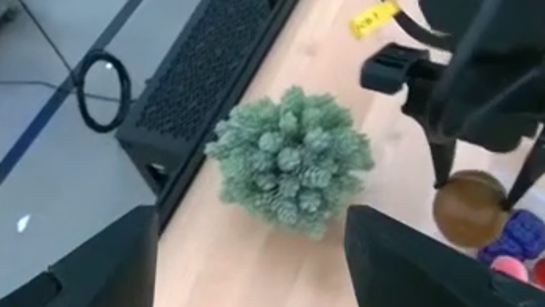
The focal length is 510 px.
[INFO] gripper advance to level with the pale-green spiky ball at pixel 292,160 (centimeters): 31.6
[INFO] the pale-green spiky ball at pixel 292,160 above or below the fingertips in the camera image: above
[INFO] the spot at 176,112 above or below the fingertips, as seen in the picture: above
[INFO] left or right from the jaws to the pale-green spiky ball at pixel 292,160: right
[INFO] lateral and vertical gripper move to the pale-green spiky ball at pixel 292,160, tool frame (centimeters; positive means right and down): [6.1, 10.9]
